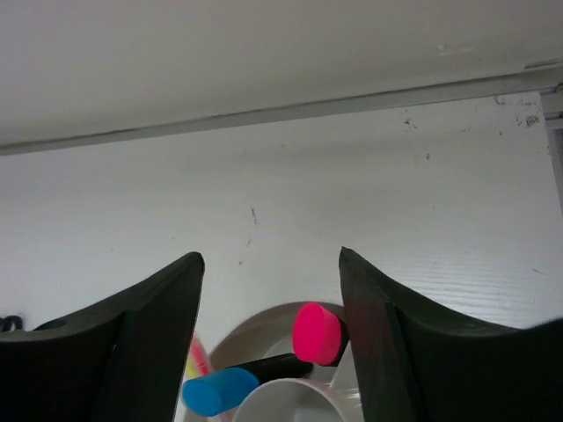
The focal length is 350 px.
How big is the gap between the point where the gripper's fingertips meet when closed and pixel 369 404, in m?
0.07

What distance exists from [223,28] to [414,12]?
0.573ft

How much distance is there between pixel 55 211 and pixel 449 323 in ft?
1.77

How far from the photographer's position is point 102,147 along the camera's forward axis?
0.51m

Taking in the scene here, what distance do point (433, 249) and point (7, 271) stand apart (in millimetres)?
528

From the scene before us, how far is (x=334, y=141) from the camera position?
362mm

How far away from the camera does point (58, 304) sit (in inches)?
15.84

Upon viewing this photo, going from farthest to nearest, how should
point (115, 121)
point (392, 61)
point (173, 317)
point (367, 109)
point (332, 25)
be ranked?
point (115, 121) > point (367, 109) > point (392, 61) > point (332, 25) > point (173, 317)

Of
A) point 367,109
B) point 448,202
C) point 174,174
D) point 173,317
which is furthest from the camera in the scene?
point 174,174

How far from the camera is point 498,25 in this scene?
29.1 cm

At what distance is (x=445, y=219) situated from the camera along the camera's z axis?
288 mm

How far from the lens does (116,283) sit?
0.39 meters

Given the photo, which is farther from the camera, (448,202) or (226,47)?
(226,47)

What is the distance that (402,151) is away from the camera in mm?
329

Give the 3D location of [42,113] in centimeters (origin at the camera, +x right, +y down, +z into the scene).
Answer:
(-36.1, -15.0, 51.6)

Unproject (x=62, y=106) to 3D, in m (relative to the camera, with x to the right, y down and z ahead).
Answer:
(-0.317, -0.153, 0.492)

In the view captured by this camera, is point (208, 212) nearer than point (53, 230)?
Yes

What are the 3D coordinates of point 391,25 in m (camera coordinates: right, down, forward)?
(0.095, -0.167, 0.304)

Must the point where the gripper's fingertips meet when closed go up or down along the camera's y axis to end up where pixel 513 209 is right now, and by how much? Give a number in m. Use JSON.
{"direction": "up", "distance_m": 0.022}

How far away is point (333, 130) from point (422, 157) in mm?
97

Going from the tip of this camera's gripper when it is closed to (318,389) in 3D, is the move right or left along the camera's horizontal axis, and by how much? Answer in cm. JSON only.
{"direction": "right", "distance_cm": 2.2}

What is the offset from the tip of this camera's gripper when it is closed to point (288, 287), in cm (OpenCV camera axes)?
(1.0, 4.7, 16.2)

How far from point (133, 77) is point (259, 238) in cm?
25.5

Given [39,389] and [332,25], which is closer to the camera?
[39,389]

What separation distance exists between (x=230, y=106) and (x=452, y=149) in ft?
0.87

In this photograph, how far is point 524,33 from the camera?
295mm

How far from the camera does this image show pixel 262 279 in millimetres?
324
